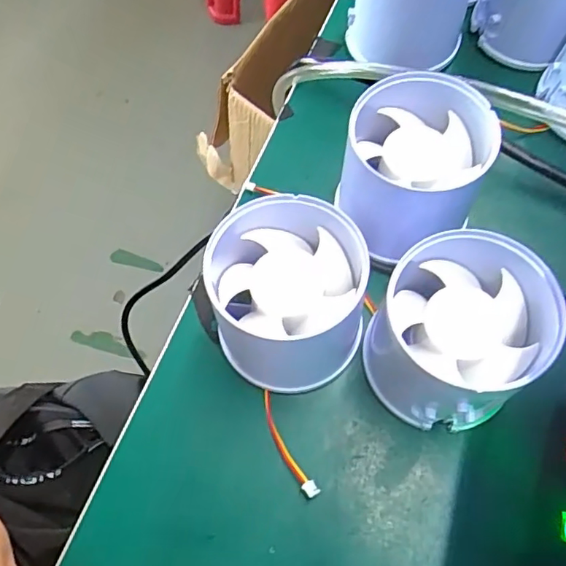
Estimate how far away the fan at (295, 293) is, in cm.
19.3
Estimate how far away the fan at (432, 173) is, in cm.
21.0
